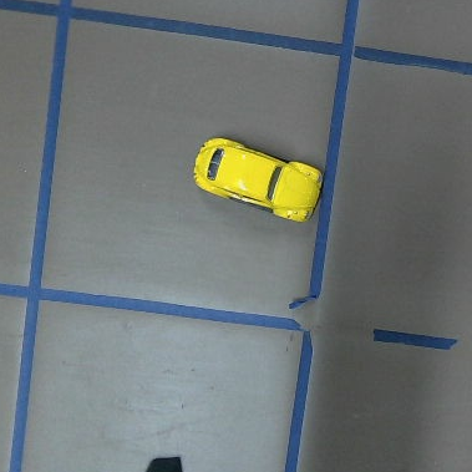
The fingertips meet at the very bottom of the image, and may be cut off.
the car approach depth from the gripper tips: 31.7 cm.
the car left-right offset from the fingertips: Left 8.1 cm.
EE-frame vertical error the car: Up 9.2 cm.
